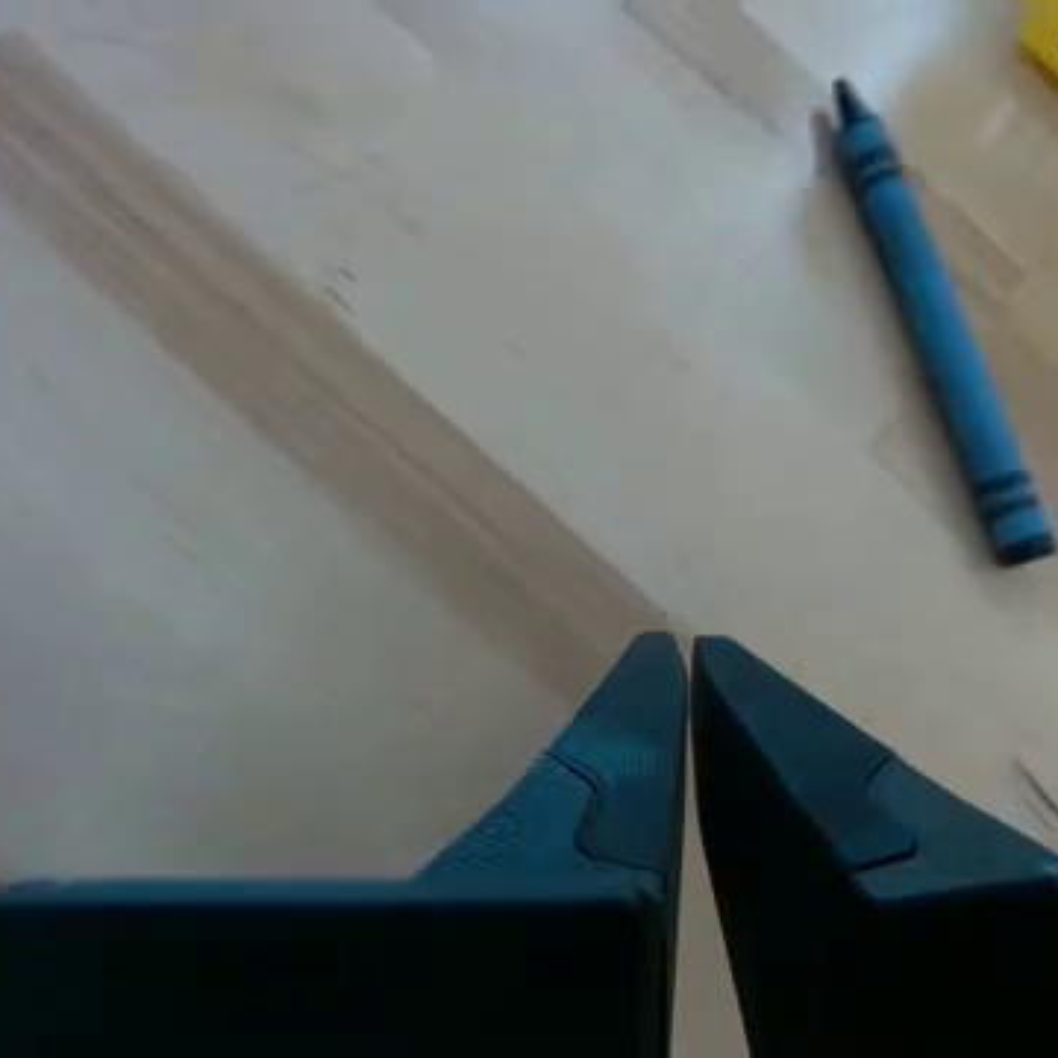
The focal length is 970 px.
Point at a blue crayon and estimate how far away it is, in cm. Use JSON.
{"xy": [1015, 518], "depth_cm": 15.3}
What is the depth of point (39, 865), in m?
0.10
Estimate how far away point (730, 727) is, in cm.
8.7
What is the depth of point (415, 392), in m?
0.13
